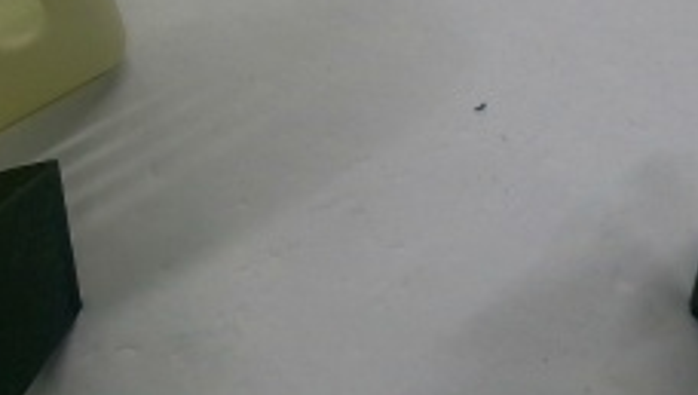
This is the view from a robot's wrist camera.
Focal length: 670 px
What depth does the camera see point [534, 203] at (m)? 0.104 m
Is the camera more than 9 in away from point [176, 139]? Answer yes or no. No
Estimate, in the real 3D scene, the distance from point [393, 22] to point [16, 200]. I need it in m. 0.070 m
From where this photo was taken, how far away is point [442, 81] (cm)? 11.3 cm
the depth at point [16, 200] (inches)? 3.0 in
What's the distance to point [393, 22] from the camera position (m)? 0.119 m
